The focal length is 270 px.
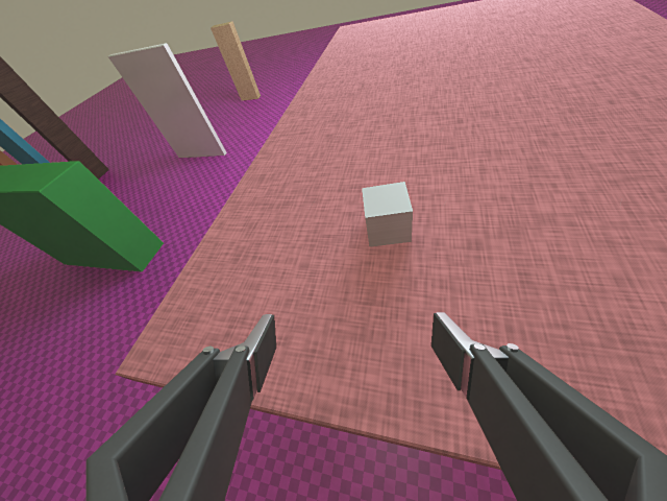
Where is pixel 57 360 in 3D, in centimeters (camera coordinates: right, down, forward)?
(-117.6, 46.9, 116.4)

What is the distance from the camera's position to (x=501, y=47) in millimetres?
637

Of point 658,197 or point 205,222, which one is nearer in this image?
point 658,197

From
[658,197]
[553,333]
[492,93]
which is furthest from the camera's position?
[492,93]

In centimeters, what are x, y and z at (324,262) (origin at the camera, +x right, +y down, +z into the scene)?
(-1.1, 1.5, 33.9)

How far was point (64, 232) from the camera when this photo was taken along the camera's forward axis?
1.229m

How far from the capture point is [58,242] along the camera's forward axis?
1.335m

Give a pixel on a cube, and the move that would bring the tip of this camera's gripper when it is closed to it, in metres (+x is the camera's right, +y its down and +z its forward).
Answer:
[388,214], offset (0.047, -0.089, 0.129)

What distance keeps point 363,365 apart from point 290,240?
0.192 metres

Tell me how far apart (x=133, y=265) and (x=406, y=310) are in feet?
4.996

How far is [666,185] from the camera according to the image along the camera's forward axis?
1.033 ft

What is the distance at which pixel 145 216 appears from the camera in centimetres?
172.4

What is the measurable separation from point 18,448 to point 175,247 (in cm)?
91.5

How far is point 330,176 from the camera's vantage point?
44.8 centimetres

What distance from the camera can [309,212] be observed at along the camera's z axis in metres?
0.404

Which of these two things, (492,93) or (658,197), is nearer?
(658,197)

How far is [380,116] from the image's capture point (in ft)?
1.779

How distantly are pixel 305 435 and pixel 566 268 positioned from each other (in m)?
0.830
